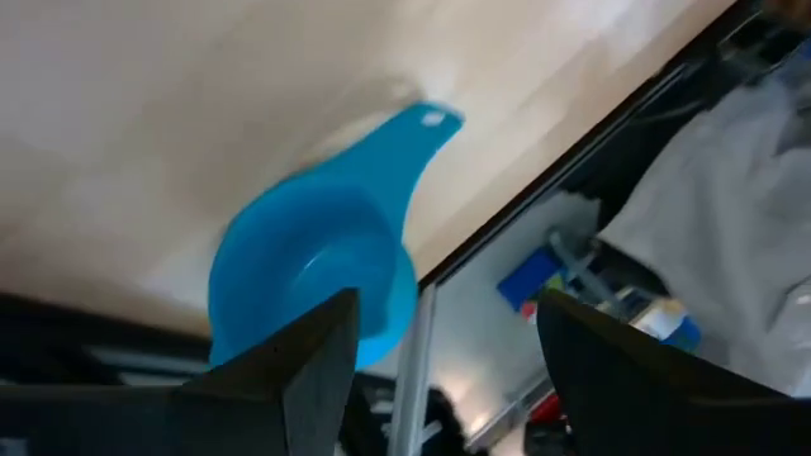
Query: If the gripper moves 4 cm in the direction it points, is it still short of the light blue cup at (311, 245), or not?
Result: yes
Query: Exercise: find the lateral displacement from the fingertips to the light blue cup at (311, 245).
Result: 57 mm to the left
